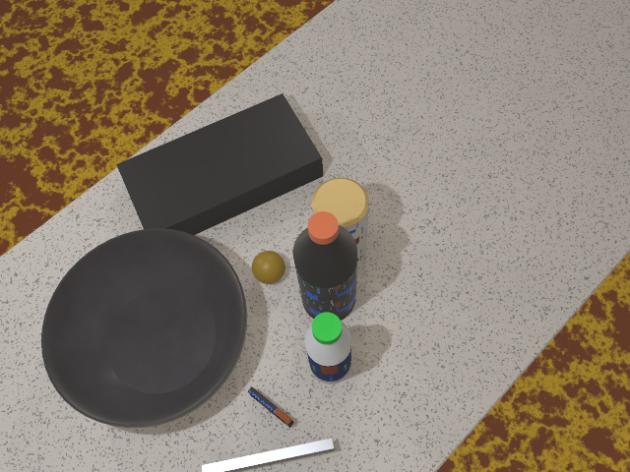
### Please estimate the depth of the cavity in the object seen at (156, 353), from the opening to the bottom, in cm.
7.3 cm.

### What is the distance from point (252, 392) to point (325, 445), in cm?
10.2 cm.

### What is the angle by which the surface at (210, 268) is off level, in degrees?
54°.

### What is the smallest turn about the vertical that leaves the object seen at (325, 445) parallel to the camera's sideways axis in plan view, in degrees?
11°.

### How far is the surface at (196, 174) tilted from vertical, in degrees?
90°.

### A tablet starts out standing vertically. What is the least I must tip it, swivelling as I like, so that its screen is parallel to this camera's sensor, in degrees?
64°.

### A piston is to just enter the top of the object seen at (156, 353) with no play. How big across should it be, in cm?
22.8 cm.

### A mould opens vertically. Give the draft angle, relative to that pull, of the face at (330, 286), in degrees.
0°.

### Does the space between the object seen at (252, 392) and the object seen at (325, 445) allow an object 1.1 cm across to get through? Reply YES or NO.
YES.

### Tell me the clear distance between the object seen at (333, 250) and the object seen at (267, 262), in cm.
2.7 cm.

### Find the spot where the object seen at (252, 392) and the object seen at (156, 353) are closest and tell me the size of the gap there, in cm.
3.1 cm.

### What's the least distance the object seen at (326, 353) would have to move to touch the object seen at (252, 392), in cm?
5.6 cm.

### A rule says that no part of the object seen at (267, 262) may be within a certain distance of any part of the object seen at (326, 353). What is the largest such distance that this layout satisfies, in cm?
9.6 cm.

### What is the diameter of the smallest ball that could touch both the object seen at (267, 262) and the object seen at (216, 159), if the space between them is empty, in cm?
7.8 cm.

